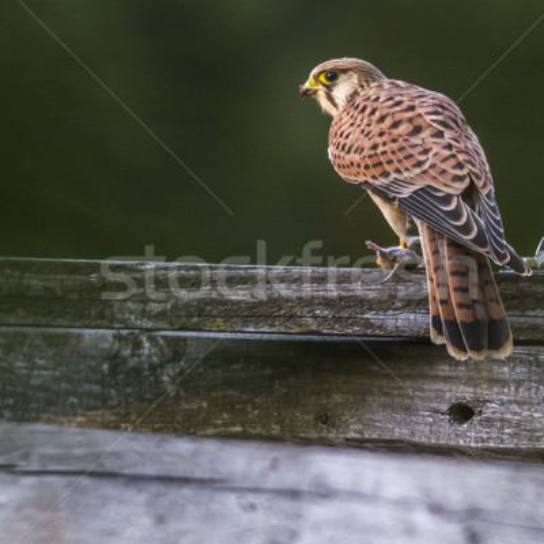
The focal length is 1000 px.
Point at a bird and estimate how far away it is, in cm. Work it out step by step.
Pixel: (425, 193)
Opposite edges: (346, 57), (509, 354)
Size in the image = sqrt((509 - 346)^2 + (354 - 57)^2) = 339 px
Physical size ≈ 31.0 cm
Depth = focal length * physical size / size in the image = 1000 * 31.0 / 339 = 91.4 cm
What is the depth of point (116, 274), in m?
0.738
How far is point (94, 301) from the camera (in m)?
0.739
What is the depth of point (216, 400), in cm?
74.9
